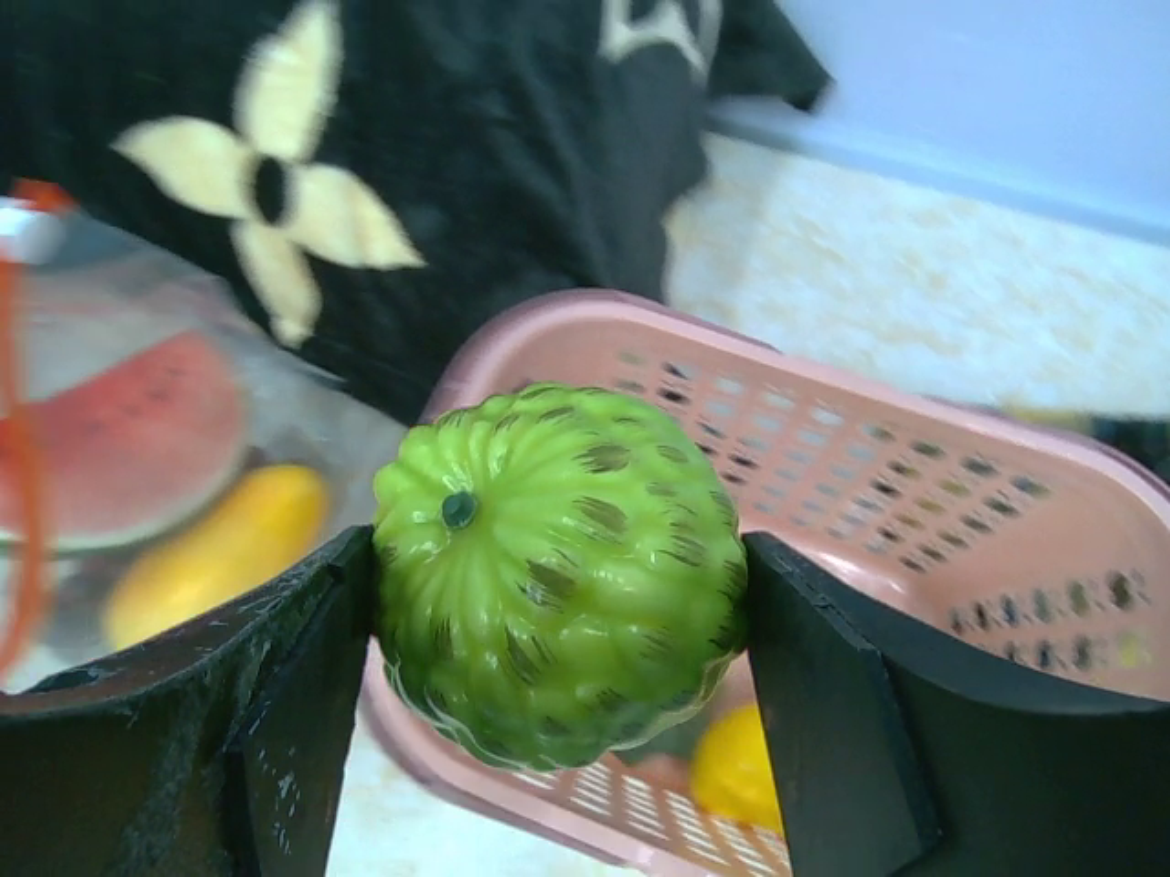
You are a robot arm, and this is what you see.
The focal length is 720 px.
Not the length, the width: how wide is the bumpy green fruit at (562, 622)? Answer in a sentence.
I'd estimate 6.5 cm.
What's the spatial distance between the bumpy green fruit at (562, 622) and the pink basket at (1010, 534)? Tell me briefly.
Just about 29.8 cm.
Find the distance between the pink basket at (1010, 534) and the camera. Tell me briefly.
Looks like 33.0 cm.
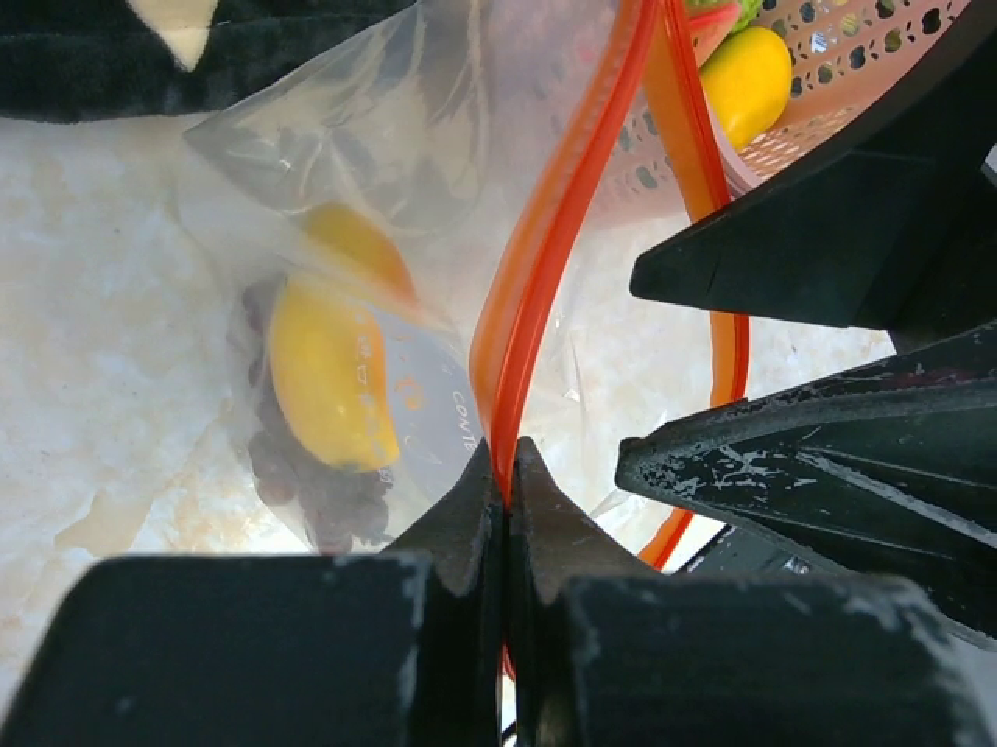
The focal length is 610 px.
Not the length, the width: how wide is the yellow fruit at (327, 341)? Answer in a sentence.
I'd estimate 6.0 cm.
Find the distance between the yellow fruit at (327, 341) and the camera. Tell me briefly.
Looks like 33.5 cm.
